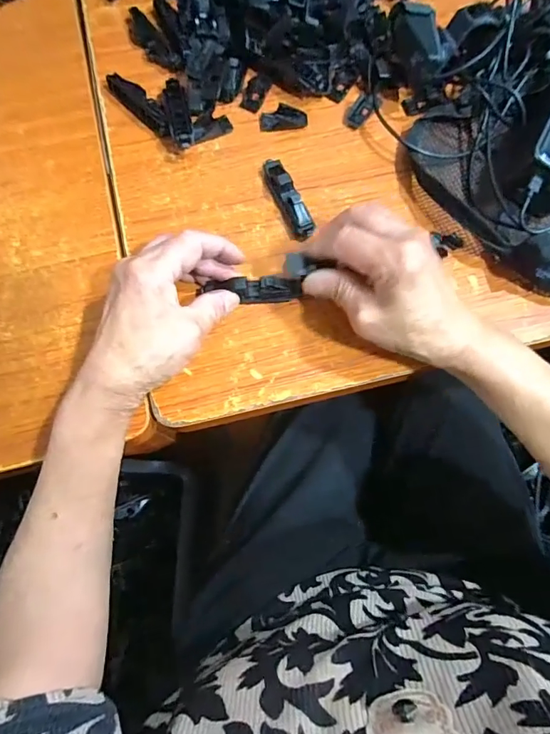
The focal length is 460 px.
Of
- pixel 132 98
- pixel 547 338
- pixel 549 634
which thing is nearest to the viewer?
pixel 549 634

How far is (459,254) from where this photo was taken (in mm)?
386

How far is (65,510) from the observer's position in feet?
0.928

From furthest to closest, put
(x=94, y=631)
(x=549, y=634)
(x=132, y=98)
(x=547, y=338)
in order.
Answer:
(x=132, y=98), (x=547, y=338), (x=94, y=631), (x=549, y=634)

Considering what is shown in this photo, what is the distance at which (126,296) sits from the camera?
0.295 meters

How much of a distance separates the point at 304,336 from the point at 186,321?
0.319 ft

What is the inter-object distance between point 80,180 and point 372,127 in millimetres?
269

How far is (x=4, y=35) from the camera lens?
0.453 metres

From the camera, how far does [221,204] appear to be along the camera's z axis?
395 millimetres

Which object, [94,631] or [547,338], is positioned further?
[547,338]

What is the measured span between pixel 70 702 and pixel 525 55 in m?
0.587

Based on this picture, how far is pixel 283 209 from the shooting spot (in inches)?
15.35

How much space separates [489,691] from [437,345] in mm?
189

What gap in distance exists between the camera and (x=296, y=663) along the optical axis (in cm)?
25.0

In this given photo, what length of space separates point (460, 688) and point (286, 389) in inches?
8.10

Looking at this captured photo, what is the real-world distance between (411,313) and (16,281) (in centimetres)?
31.5

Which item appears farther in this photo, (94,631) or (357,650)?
(94,631)

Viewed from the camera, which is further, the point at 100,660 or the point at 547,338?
the point at 547,338

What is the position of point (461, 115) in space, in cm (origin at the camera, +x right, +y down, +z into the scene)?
(16.8, -22.8, 41.1)

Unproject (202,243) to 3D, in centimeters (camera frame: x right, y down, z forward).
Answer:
(-5.0, -8.6, 31.5)

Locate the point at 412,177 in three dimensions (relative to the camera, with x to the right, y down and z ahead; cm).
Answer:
(12.2, -16.8, 40.4)

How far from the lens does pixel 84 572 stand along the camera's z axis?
28.4 cm

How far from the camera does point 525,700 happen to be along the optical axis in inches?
7.84
